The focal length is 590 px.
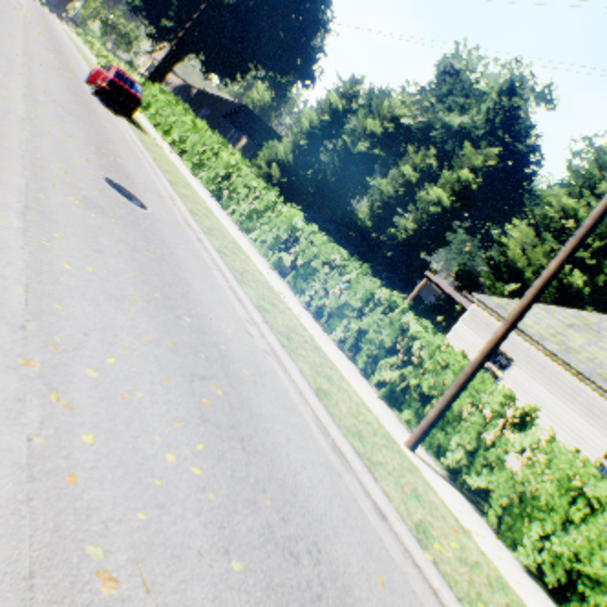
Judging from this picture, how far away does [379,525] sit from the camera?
266 inches

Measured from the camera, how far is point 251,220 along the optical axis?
19.1 meters

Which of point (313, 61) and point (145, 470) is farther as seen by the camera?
point (313, 61)

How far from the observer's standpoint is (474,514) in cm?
953

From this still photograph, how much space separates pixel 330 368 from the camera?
11.1 m

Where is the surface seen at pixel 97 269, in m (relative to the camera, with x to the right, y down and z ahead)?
(-2.48, -0.45, 7.13)

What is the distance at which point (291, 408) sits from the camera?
797 centimetres

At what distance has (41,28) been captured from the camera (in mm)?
38780

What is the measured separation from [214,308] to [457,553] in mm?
4784

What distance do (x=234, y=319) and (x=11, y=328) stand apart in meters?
5.19

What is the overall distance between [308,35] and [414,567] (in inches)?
2374

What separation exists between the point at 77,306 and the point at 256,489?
2461 mm

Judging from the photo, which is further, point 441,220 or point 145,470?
point 441,220

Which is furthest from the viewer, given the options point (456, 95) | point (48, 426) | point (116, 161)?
point (456, 95)

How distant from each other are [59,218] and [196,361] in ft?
9.11

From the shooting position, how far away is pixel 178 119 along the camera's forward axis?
28953 millimetres

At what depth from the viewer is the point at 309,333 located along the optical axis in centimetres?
1255

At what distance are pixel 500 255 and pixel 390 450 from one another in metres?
46.6

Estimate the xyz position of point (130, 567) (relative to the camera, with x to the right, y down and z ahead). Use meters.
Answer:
(-0.97, 1.45, 3.56)

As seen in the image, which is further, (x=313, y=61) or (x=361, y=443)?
(x=313, y=61)

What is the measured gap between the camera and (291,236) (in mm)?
18606

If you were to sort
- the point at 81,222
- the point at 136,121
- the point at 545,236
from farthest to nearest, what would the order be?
the point at 545,236
the point at 136,121
the point at 81,222

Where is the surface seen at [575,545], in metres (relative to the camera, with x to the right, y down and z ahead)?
(3.70, 3.22, 8.45)
